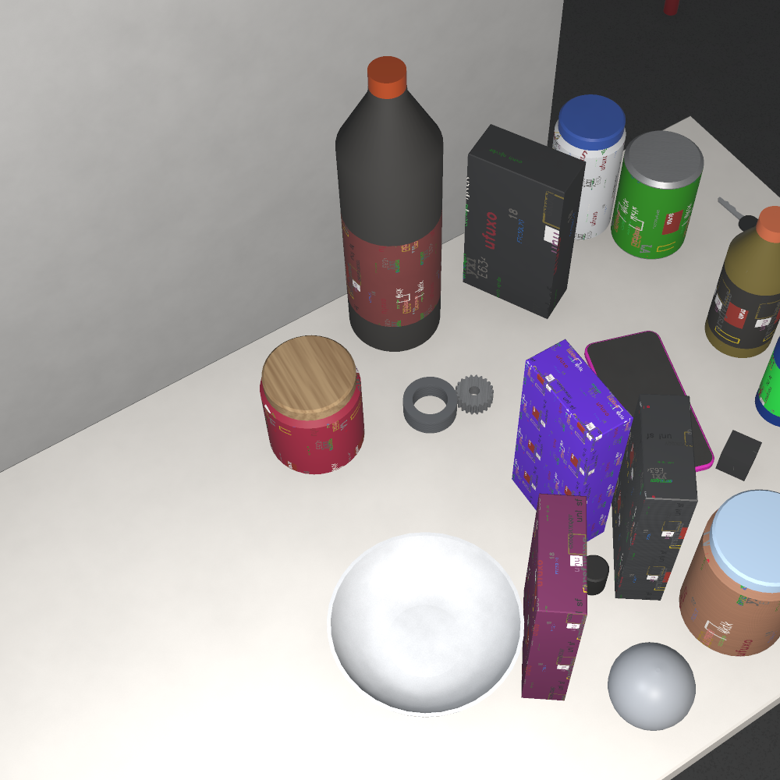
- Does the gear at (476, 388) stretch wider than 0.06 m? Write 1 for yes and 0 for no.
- 0
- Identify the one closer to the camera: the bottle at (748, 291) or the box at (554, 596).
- the box
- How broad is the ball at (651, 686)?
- approx. 0.065 m
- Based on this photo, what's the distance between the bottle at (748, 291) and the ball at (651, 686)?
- approx. 0.367 m
